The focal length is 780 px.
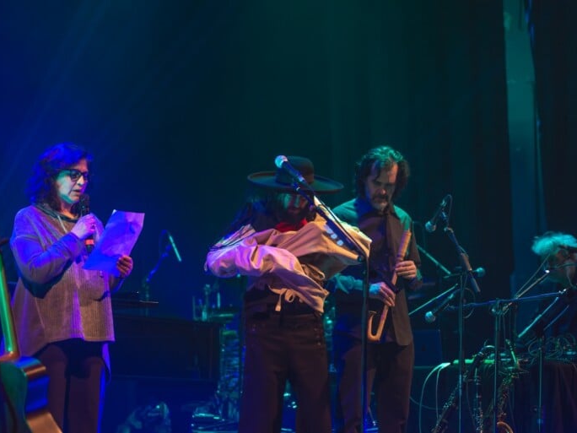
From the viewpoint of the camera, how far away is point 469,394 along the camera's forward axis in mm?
6376

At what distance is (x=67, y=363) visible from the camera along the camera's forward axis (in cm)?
355

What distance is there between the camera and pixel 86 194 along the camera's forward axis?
12.9ft

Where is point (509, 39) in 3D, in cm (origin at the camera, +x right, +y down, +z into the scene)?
(226, -181, 805)

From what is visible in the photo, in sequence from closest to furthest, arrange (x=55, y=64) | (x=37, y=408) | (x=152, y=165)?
(x=37, y=408) → (x=55, y=64) → (x=152, y=165)

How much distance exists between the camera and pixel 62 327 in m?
3.51

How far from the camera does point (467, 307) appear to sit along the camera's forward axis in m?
5.10

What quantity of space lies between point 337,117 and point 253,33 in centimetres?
151

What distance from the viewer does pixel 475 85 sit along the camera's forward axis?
7723mm

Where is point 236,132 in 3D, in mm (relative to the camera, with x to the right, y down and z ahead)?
(-636, -1024, 9603)

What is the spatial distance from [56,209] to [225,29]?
5919mm

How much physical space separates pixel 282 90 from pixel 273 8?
0.99 metres

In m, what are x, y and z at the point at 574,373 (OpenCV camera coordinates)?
(2.05, 1.13, 5.66)

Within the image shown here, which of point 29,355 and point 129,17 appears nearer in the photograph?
point 29,355

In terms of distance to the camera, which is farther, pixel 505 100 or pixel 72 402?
pixel 505 100

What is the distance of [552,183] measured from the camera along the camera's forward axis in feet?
23.8

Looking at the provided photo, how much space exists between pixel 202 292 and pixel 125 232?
652 cm

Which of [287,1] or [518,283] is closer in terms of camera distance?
[518,283]

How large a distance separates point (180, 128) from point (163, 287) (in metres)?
2.09

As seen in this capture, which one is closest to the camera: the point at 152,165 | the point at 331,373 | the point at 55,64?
the point at 331,373

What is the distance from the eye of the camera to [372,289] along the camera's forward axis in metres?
3.96

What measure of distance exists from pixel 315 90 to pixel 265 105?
2.12 feet

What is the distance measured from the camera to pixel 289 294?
3.56m
